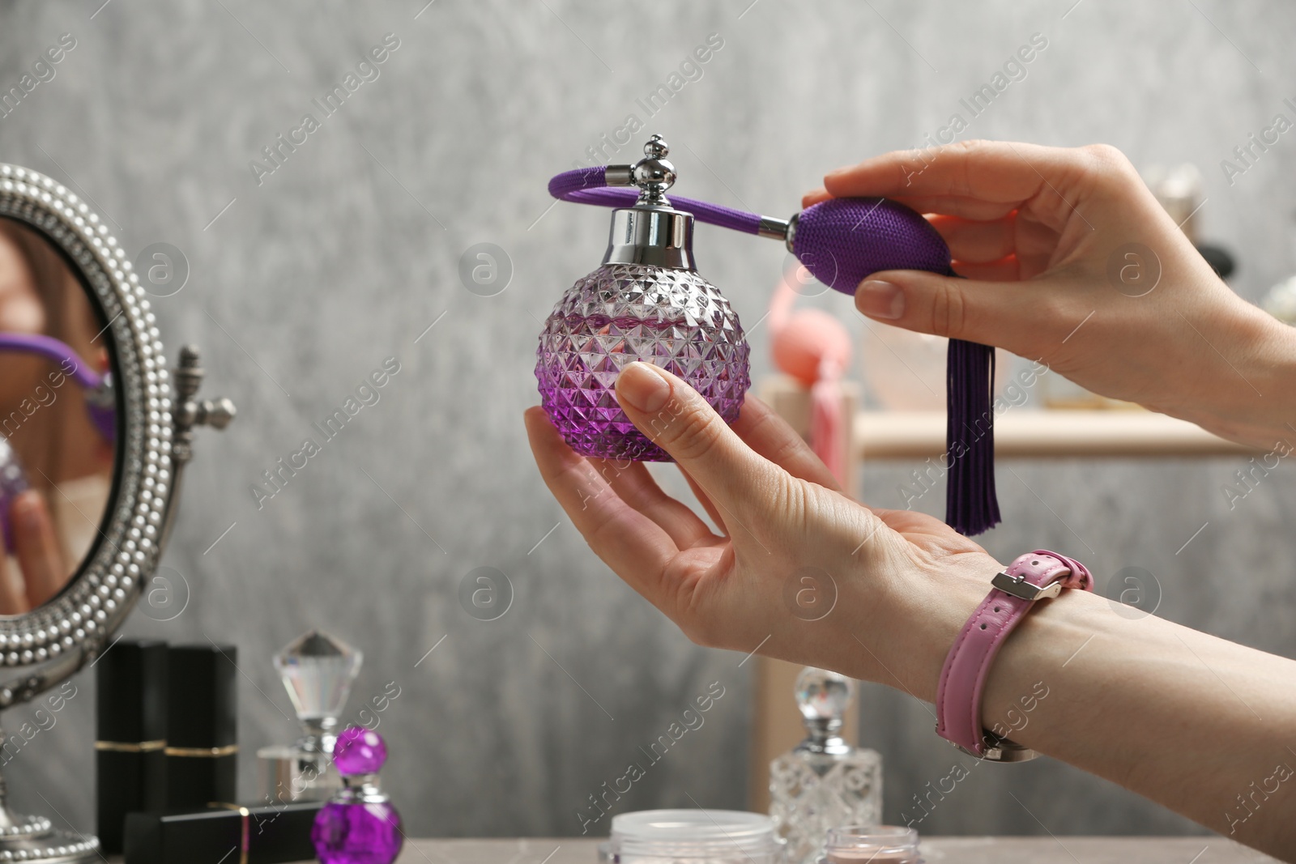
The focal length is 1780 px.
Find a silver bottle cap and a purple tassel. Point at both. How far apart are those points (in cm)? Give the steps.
Silver bottle cap: pixel (650, 215), depth ≈ 61.6 cm
Purple tassel: pixel (971, 438), depth ≈ 65.1 cm
Offset in the image plane ≈ 14.1 cm
Depth offset = 65.1 - 61.6 = 3.5 cm
Total distance = √(offset in the image plane² + depth offset²) = √(14.1² + 3.5²) = 14.5 cm
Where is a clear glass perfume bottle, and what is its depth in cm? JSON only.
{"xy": [317, 717], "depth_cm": 71.6}
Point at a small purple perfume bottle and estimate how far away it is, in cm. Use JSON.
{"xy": [639, 324], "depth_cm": 58.6}
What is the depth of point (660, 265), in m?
0.613
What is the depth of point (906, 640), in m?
0.575
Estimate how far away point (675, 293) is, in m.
0.597
